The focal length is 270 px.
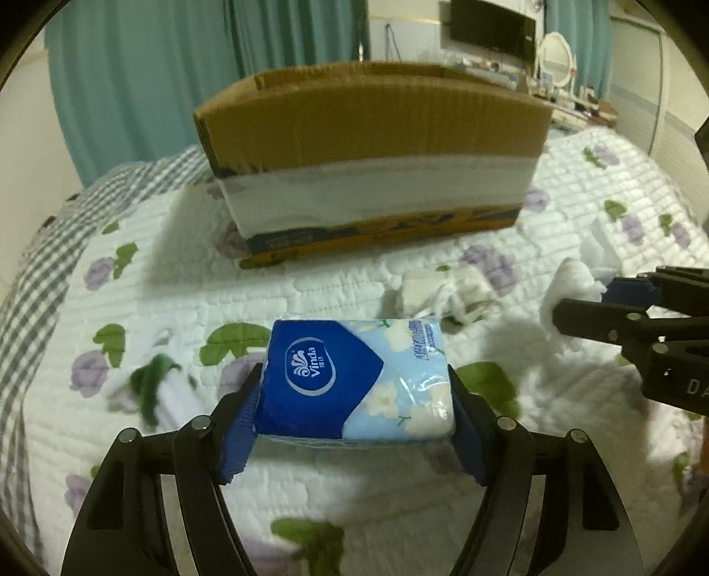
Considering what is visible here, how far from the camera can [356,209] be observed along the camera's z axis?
155 mm

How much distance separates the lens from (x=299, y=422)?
0.09 metres

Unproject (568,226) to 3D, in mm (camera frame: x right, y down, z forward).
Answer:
(196, -65, 185)

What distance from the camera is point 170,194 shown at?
23.0 centimetres

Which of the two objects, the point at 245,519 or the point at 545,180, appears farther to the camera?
the point at 545,180

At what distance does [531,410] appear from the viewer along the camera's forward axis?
0.389ft

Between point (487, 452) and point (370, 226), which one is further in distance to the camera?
point (370, 226)

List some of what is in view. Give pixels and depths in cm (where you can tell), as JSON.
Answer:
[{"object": "teal curtain", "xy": [155, 66]}, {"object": "blue Vinda tissue pack", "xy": [354, 380], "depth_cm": 9.3}, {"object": "grey checked blanket", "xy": [40, 275]}]

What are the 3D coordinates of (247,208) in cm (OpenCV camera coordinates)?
(-5.9, -5.0, 14.1)

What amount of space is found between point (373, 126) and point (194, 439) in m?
0.15

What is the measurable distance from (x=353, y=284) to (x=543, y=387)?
13.6 centimetres

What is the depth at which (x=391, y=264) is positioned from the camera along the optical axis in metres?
0.18

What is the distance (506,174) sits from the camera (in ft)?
0.49

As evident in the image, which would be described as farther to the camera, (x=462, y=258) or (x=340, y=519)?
(x=462, y=258)

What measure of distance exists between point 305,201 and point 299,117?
4.9 cm

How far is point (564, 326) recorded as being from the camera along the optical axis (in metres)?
0.10

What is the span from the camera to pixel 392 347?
10.2 centimetres

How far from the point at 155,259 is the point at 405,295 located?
7.93 inches
